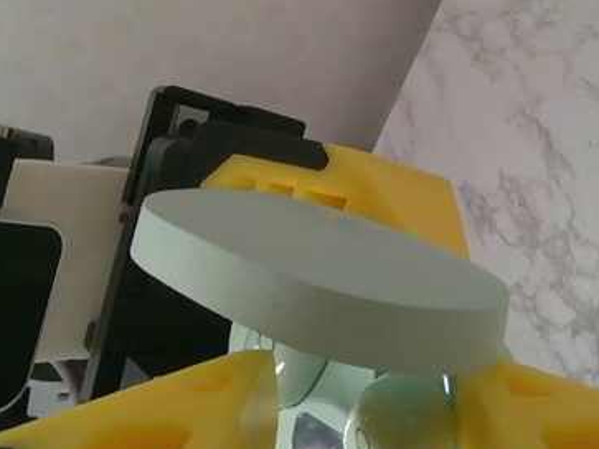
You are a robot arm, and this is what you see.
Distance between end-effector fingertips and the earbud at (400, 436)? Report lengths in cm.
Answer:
About 1.1 cm
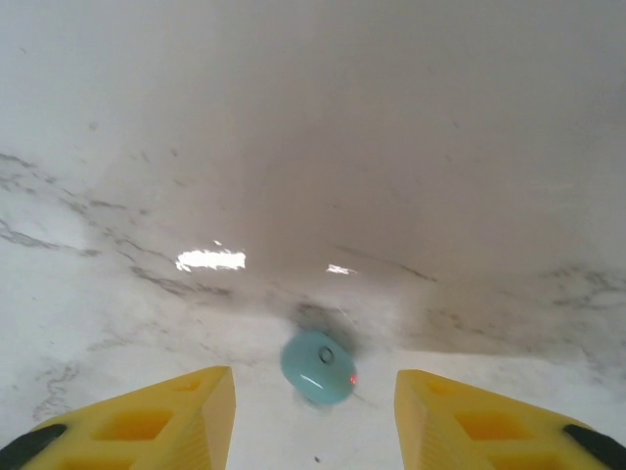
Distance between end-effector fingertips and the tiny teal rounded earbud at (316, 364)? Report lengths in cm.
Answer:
About 0.6 cm
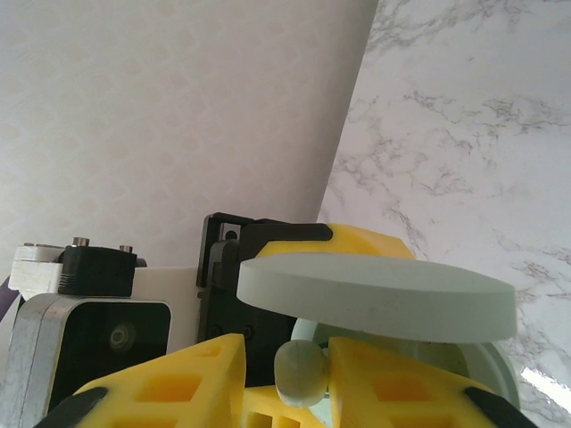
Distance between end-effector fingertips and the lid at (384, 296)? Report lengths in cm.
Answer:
About 4.6 cm
